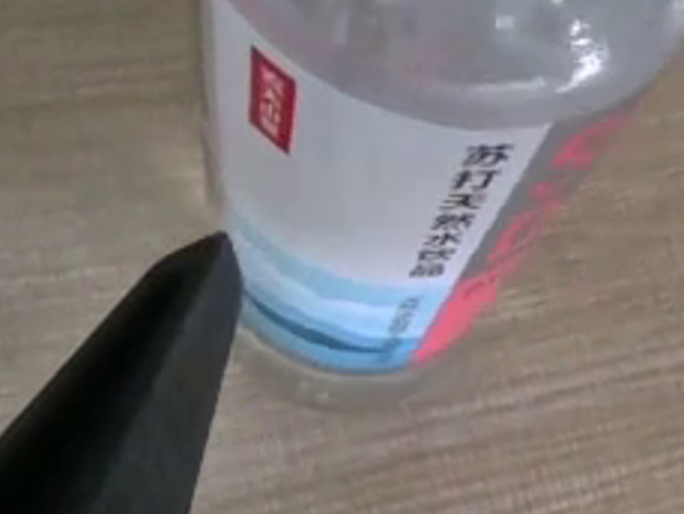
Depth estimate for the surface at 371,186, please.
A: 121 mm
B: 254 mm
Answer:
A
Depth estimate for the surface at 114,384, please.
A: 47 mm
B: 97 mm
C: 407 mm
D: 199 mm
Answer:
B
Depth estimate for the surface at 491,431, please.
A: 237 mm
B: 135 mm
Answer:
A
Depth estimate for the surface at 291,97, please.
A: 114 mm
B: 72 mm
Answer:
A
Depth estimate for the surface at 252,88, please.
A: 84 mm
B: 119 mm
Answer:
B
